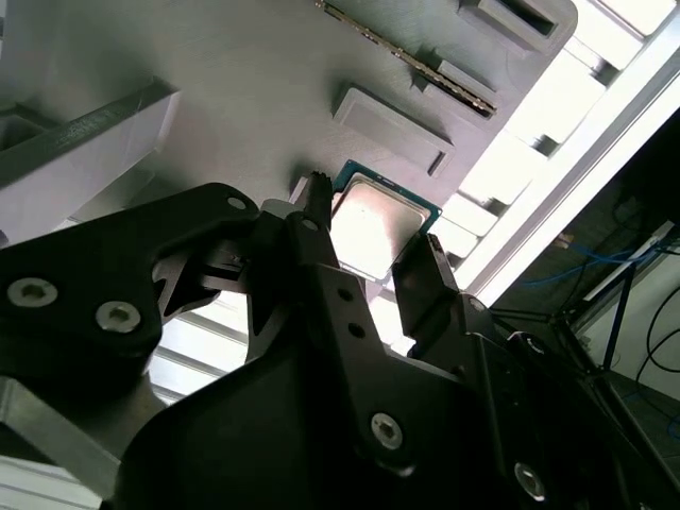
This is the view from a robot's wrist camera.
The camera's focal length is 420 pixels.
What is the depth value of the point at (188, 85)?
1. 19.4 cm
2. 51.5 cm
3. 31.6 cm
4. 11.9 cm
1
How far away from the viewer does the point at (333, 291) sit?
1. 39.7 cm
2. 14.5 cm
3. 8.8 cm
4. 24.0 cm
3
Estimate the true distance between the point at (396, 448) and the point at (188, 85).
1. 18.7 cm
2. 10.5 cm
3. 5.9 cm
1
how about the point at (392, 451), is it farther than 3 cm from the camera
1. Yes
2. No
1
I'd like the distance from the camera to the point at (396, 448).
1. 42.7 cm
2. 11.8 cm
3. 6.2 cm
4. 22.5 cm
3
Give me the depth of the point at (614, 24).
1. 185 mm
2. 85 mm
1
